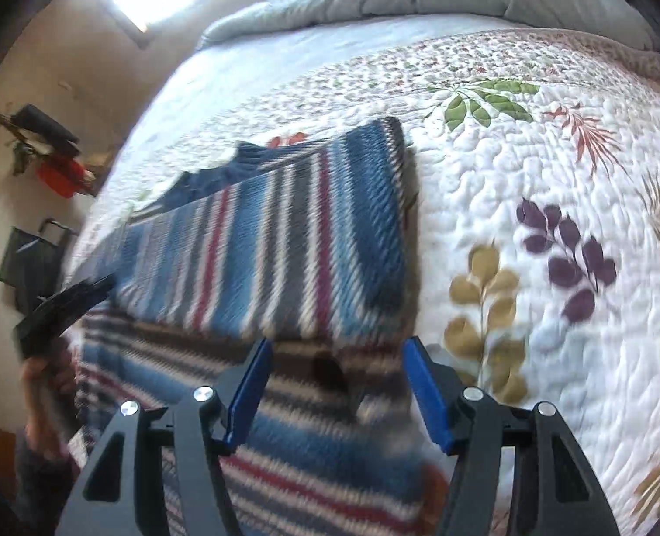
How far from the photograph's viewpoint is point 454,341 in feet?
0.423

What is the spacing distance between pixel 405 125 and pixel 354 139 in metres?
0.057

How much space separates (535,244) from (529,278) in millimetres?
22

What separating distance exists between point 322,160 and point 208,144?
28.4 centimetres

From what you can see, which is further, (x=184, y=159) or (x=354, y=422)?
(x=184, y=159)

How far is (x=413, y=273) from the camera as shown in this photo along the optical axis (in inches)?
6.06

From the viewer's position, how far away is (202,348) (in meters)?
0.185

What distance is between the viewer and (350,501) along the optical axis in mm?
105

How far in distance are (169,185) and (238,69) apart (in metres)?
0.420

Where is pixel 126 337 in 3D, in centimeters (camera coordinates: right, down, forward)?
(-24.6, 8.1, 24.5)

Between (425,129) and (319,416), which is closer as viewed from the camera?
(319,416)

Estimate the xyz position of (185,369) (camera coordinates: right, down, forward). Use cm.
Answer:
(-12.0, 8.3, 18.6)

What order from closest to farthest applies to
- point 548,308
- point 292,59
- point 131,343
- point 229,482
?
point 548,308 → point 229,482 → point 131,343 → point 292,59

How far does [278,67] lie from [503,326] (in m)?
0.569

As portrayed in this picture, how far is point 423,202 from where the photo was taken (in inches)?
6.68

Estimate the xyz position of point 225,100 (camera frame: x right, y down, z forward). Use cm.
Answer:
(-22.5, -35.7, 45.6)

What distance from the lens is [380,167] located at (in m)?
0.168

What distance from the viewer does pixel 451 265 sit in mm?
146

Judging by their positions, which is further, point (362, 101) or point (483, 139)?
point (362, 101)

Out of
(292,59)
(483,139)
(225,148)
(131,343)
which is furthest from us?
(292,59)

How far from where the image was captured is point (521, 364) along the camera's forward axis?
0.106m

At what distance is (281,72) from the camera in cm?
39.6

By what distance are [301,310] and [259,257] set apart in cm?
5.8
